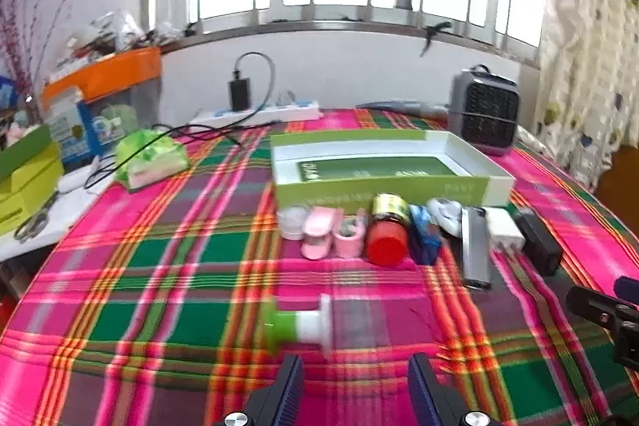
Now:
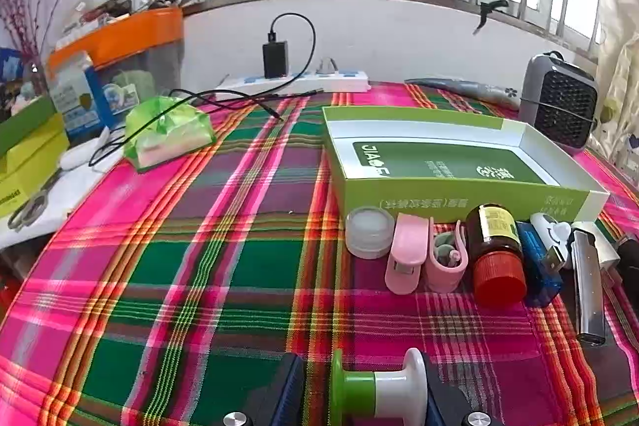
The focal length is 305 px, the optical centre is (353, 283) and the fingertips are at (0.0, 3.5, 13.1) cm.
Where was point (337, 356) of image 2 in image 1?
[266, 298]
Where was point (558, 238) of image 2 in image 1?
[449, 215]
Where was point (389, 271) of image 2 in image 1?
[306, 244]
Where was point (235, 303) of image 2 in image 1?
[202, 272]
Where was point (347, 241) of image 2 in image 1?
[280, 229]
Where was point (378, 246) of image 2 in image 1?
[299, 229]
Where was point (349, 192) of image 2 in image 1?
[280, 195]
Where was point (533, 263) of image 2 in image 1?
[417, 230]
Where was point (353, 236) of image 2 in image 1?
[283, 224]
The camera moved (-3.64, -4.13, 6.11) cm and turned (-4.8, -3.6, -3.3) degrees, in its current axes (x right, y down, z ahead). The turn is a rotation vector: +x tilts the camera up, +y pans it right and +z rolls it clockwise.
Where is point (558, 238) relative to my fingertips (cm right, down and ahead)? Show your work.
Match in image 1: (449, 215)
Lens distortion: too large to triangulate
Estimated depth ≈ 16.4 cm
Right of the camera ≈ 13.2 cm
Down from the camera ≈ -2.9 cm
From the fingertips = (right, down, depth) - fingertips = (13.2, -2.9, 16.4) - (0.0, 3.5, 13.1) = (13.2, -6.4, 3.3) cm
Between the fingers? no
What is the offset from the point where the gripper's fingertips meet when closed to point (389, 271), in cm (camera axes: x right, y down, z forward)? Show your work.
Match in image 1: (306, 244)
Lens distortion: small
Without the rotation = (306, 244) rotated by (4.8, 3.6, 3.3) degrees = (328, 216)
Shift in x = 328 - 389 = -61 px
Pixels from centre = 328 - 353 = -25 px
Depth = (focal length · move right - pixels from centre · move ahead) / shift = (305 · (-3.64) - (-25) · 6.11) / (-61) = (-1110.2 - (-152.75)) / (-61) = -957.45 / (-61) = 15.7 cm
Right of the camera = (x - centre x) · depth / focal length = (389 - 353) · 15.7 / 305 = 1.9 cm
Down from the camera = (y - centre y) · depth / focal length = (271 - 283) · 15.7 / 305 = -0.6 cm
From the fingertips = (right, down, depth) - fingertips = (1.9, -0.6, 15.7) - (0.0, 3.5, 13.1) = (1.9, -4.1, 2.6) cm
Between the fingers? no
